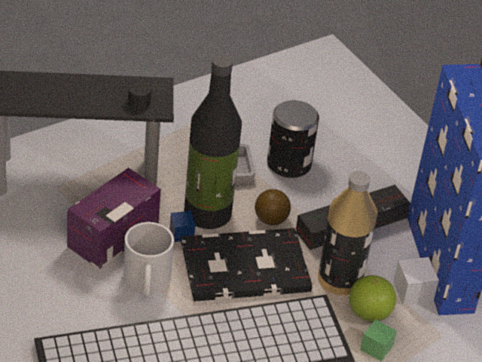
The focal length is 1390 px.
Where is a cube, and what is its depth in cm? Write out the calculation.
Location: (181, 225)
Opposite edges: (169, 228), (194, 224)
Span in pixels = √((194 - 169)² + (228 - 224)²) = 25 px
Actual span ≈ 3.9 cm
Distance = focal length × actual span / span in pixels = 1390 × 3.9 / 25 = 216.8 cm
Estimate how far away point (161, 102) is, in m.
2.100
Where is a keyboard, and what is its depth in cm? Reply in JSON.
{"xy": [213, 337], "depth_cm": 197.0}
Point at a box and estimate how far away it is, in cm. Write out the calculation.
Location: (452, 191)
Opposite edges: (444, 65), (444, 314)
Span in pixels = 314 - 65 = 249 px
Actual span ≈ 36.9 cm
Distance = focal length × actual span / span in pixels = 1390 × 36.9 / 249 = 206.0 cm
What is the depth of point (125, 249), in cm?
201.4
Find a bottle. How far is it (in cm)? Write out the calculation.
Location: (348, 236)
Opposite edges: (326, 228), (371, 237)
Span in pixels = √((371 - 326)² + (237 - 228)²) = 46 px
Actual span ≈ 6.6 cm
Distance = focal length × actual span / span in pixels = 1390 × 6.6 / 46 = 199.4 cm
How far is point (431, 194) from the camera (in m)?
2.076
